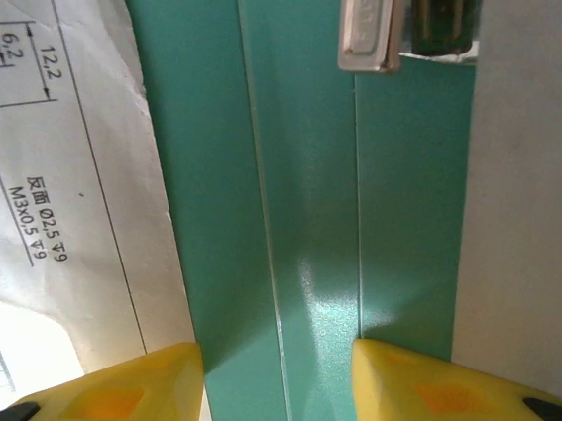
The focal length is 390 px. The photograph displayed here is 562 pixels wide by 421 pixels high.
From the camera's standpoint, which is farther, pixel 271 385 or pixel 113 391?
pixel 271 385

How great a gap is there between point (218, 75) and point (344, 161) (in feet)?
0.09

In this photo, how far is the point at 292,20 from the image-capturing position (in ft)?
0.21

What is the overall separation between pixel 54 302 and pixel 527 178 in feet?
0.29

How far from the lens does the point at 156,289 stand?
8.2 cm

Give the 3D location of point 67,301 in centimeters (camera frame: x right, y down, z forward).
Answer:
(-4.4, 1.9, 7.9)

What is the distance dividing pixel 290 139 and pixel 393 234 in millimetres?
26

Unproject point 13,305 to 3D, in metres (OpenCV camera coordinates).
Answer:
(-0.055, 0.020, 0.078)

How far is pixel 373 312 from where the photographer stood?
8.1 cm

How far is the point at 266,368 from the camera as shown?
9.2cm

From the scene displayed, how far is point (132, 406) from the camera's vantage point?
6.9 cm

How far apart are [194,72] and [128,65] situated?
0.01 m

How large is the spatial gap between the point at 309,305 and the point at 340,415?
1.45 inches

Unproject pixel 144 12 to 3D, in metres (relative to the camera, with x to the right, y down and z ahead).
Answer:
(-0.023, -0.033, 0.065)

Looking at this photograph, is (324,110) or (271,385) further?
(271,385)

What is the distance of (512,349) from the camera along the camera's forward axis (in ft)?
0.21

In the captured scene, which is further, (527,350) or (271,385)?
(271,385)

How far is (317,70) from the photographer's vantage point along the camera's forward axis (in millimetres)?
66

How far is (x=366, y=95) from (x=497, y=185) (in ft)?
0.08

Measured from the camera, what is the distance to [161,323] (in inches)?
3.35

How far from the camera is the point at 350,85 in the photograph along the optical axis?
2.57 inches
